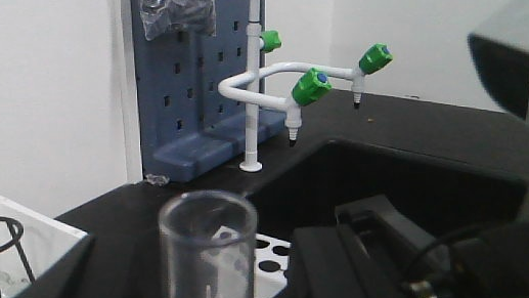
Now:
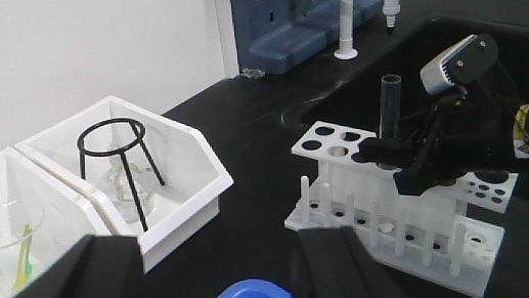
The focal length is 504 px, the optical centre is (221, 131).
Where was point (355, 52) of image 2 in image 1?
[260, 165]
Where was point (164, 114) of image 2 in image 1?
[56, 217]
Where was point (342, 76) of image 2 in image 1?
[246, 187]
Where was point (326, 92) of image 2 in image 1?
hidden
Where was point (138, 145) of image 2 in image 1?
[13, 248]
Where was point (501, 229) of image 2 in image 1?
out of view
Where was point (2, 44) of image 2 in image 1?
out of view
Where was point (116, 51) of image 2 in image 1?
[5, 145]
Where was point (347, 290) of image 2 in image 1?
on the gripper
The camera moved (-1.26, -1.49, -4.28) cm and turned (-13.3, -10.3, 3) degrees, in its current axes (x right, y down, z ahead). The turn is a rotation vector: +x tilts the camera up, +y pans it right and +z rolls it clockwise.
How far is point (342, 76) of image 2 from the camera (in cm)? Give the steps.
Same point in image 1: (246, 187)
Lens distortion: small
Without the rotation = (246, 187) rotated by (13.3, 10.3, -3) degrees = (339, 65)
Shift in y = 65 − 76 = -11 px
Pixels from centre = 65 − 131 = -66 px
Depth = (focal length × move down − pixels from centre × move ahead) ÷ shift = (504 × (-1.49) − (-66) × (-4.28)) ÷ (-11) = (-750.96 − 282.48) ÷ (-11) = -1033.44 ÷ (-11) = 93.9 cm
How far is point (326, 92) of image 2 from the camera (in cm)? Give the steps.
Same point in image 1: hidden, so can't triangulate
Estimated depth ≈ 89.9 cm
